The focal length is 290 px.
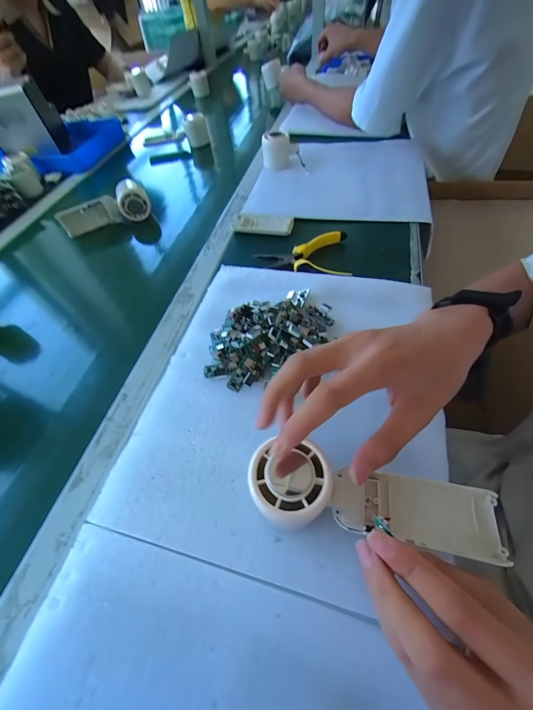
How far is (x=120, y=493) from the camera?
242 millimetres

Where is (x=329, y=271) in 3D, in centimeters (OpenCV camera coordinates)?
(8.6, -11.4, 39.6)

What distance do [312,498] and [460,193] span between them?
0.81 m

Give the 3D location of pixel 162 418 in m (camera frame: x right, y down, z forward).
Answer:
(-0.100, 0.062, 0.279)

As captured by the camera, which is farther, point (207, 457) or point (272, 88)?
point (272, 88)

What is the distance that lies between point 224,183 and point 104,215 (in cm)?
78.7

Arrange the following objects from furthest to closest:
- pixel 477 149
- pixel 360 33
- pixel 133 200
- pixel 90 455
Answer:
pixel 360 33, pixel 477 149, pixel 133 200, pixel 90 455

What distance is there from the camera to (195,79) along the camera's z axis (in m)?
0.99

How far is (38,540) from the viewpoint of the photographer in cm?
26.2

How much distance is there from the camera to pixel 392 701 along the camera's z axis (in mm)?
169

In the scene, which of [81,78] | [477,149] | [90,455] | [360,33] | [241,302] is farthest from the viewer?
[81,78]

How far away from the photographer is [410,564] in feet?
0.50

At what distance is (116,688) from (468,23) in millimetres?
827

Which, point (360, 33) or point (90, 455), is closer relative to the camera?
point (90, 455)

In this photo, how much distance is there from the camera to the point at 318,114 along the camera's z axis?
78.9 centimetres

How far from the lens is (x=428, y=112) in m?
0.59

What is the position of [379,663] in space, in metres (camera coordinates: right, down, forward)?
(0.069, 0.189, 0.178)

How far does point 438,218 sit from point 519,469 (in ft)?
2.09

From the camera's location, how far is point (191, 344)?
33.4 cm

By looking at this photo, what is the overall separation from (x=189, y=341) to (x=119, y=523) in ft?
0.61

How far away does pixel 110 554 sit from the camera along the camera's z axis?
8.60 inches

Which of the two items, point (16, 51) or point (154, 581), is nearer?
point (154, 581)

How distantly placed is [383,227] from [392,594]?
47.8cm
